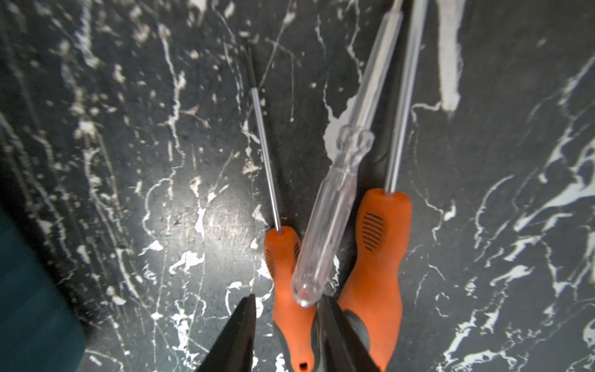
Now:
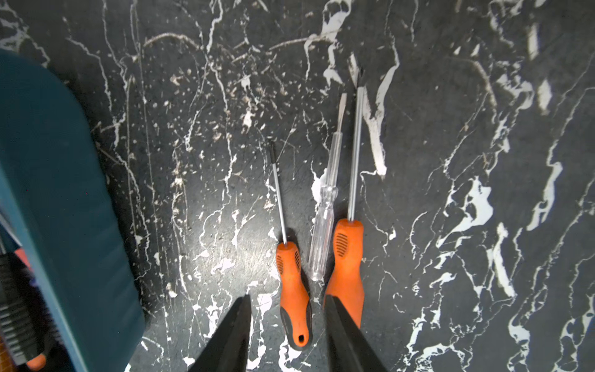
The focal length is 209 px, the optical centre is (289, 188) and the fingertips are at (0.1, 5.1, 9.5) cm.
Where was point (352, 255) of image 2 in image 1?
[388, 249]
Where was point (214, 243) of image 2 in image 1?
[168, 231]
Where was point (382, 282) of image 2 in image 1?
[423, 280]
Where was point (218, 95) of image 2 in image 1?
out of view
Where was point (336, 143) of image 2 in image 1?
[383, 39]
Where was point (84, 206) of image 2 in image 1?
out of view
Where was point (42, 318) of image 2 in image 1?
out of view
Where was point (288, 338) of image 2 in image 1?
[285, 361]
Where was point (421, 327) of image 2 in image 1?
[468, 333]
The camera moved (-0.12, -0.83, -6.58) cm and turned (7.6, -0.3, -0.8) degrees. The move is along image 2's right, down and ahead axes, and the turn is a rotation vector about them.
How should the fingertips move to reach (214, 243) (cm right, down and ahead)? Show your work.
Same point in image 1: (168, 231)
Lens distortion: small
With the camera's turn undone = (168, 231) rotated by (-7.6, 0.3, 0.8) degrees = (164, 259)
Shift in x = 164 - 214 = -50 px
Pixels from centre = 164 - 289 = -125 px
Depth = (focal length * move right - pixels from centre * move ahead) / shift = (209 * (-0.12) - (-125) * (-6.58)) / (-50) = (-25.08 - 822.5) / (-50) = -847.58 / (-50) = 17.0 cm
Right of the camera: about -6.0 cm
Down from the camera: about 4.2 cm
Offset = (right, down, depth) - fingertips = (-6.0, 4.2, 17.0) - (0.1, 5.1, 9.5) = (-6.1, -0.9, 7.5) cm
Between the fingers? no
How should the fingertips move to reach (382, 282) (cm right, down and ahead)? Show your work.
Same point in image 1: (423, 280)
Lens distortion: small
With the camera's turn undone = (423, 280) rotated by (-7.6, 0.3, 0.8) degrees = (433, 318)
Shift in x = 433 - 382 = 51 px
Pixels from centre = 433 - 289 = 144 px
Depth = (focal length * move right - pixels from centre * move ahead) / shift = (209 * (-0.12) - 144 * (-6.58)) / 51 = (-25.08 - (-947.52)) / 51 = 922.44 / 51 = 18.1 cm
Right of the camera: about 8.1 cm
Down from the camera: about 7.6 cm
Offset = (right, down, depth) - fingertips = (8.1, 7.6, 18.1) - (0.1, 5.1, 9.5) = (8.0, 2.5, 8.6) cm
Between the fingers? no
